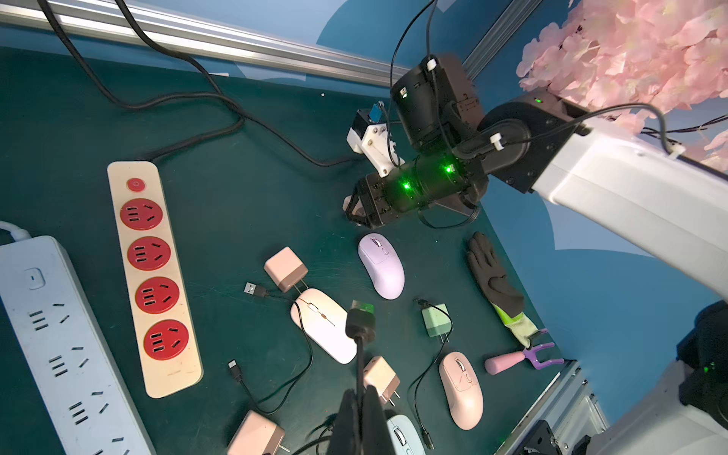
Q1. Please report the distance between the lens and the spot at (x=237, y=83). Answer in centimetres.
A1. The spot at (x=237, y=83) sits about 43.0 centimetres away.

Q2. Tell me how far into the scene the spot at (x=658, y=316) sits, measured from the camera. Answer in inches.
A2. 19.3 inches or so.

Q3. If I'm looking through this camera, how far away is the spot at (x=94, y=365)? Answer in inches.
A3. About 8.9 inches from the camera.

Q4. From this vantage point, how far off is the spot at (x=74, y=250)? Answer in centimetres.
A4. The depth is 26.7 centimetres.

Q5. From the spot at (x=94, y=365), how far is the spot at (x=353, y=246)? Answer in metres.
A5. They're about 0.318 metres apart.

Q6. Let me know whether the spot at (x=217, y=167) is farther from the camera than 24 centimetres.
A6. Yes

